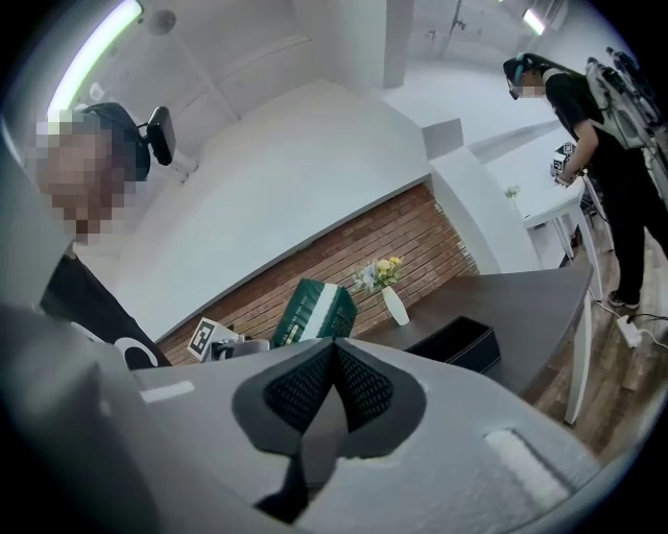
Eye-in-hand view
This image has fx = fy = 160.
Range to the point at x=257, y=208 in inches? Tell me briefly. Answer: Somewhere near 38.1 in.
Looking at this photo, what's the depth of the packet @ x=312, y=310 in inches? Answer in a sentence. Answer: I'd say 6.9 in.
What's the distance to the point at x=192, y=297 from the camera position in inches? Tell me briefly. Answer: Close to 38.5 in.
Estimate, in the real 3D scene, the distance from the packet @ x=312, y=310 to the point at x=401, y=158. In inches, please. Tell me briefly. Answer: About 44.4 in.
